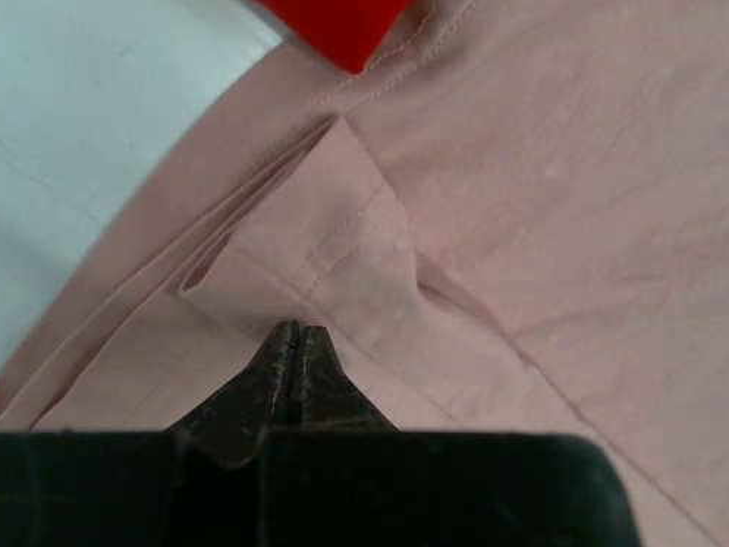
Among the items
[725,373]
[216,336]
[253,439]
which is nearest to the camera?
[253,439]

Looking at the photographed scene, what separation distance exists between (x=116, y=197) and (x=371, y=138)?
69mm

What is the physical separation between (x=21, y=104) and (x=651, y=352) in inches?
8.13

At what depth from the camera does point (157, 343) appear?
160mm

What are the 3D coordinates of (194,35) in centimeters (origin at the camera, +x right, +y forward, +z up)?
(-4.1, 13.6, 5.8)

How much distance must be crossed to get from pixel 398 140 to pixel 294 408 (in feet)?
0.296

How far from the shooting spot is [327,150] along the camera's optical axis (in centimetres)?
14.7

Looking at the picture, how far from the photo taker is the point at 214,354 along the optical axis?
0.164 m

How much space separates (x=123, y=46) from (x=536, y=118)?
11.0cm

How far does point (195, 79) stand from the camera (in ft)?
0.458

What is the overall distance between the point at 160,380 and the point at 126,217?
0.049 metres

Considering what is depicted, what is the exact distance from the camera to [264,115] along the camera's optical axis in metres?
0.147

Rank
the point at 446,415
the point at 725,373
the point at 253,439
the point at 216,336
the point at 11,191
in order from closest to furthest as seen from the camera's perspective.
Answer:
the point at 253,439, the point at 11,191, the point at 216,336, the point at 446,415, the point at 725,373

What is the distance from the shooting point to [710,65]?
172mm

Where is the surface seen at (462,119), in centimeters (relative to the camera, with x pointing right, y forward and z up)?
(2.7, 16.0, 4.2)

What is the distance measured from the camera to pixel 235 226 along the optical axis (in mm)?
149

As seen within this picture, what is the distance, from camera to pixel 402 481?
0.033 m

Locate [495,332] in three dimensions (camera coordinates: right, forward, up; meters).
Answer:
(0.041, 0.183, -0.018)

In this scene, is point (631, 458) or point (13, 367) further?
point (631, 458)

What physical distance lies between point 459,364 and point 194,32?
11.8cm

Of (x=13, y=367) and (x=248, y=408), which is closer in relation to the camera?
(x=248, y=408)

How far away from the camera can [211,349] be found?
16.4 cm

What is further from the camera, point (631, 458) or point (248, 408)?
point (631, 458)
